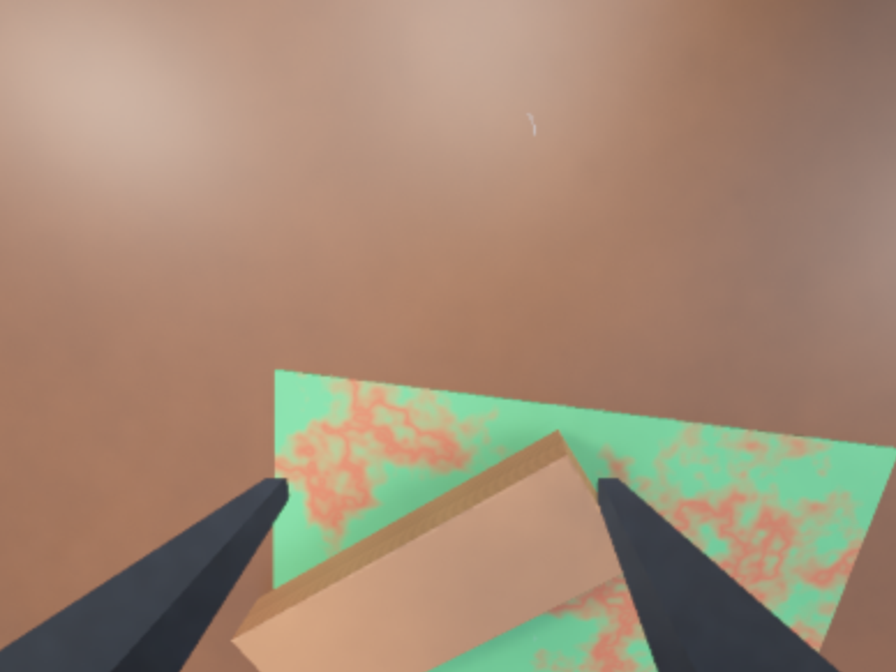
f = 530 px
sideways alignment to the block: left: 13 mm
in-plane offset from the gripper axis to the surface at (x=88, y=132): left: 145 mm and up: 91 mm
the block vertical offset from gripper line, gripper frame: down: 90 mm
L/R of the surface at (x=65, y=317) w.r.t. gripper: left
